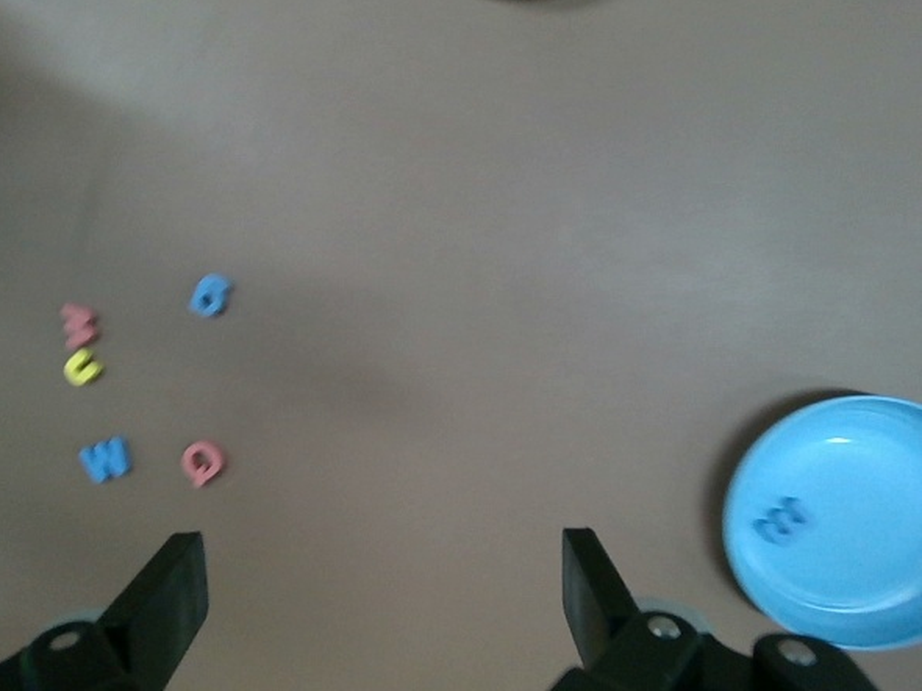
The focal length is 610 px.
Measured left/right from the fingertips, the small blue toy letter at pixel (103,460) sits 0.26 m to the left.
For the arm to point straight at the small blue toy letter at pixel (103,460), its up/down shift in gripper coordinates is 0.10 m down.
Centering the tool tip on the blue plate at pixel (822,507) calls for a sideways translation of 0.32 m to the right.
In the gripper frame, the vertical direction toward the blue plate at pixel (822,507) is down.
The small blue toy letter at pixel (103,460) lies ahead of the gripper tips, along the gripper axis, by 0.35 m.
